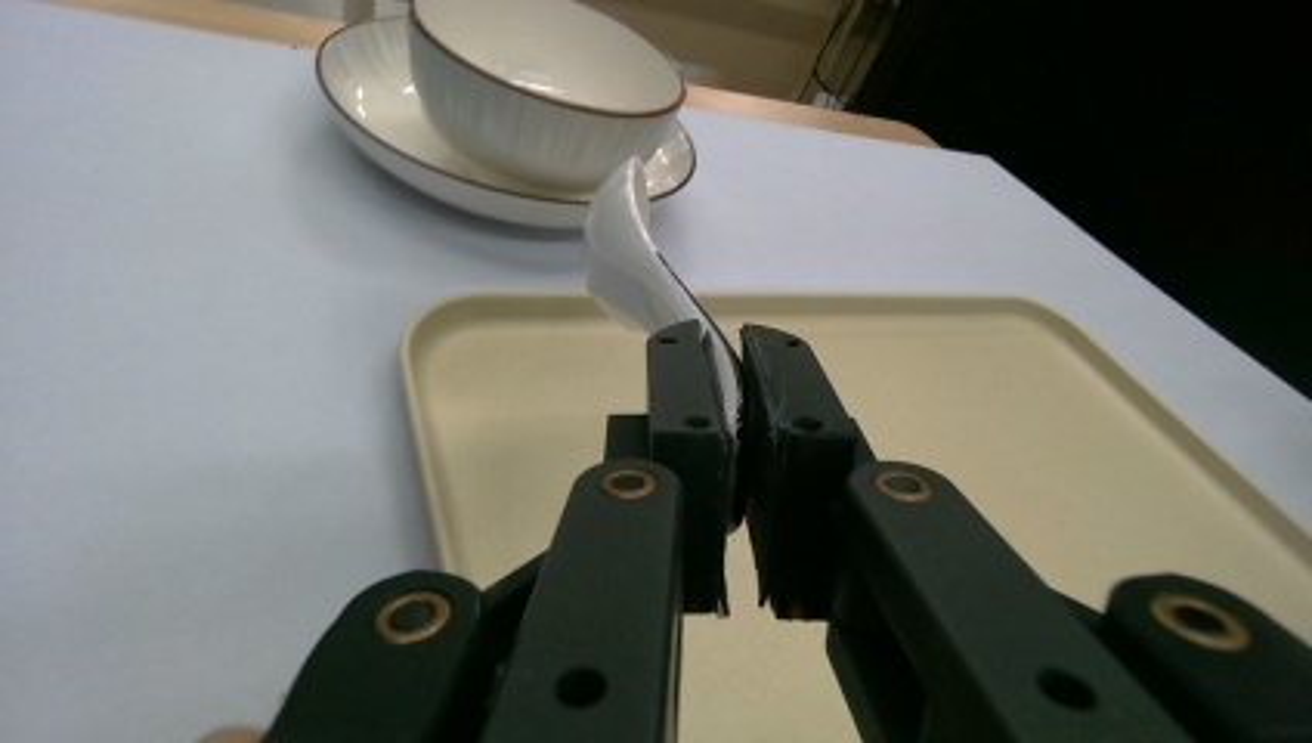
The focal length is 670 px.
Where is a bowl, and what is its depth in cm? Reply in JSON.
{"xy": [499, 47], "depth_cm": 31.3}
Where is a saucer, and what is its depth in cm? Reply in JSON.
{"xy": [363, 63], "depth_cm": 32.2}
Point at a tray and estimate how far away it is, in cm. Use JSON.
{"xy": [985, 394], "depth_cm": 32.5}
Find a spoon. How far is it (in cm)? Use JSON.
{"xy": [645, 298], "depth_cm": 14.9}
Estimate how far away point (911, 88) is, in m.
1.412
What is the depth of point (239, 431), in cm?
18.7
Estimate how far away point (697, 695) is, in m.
0.173
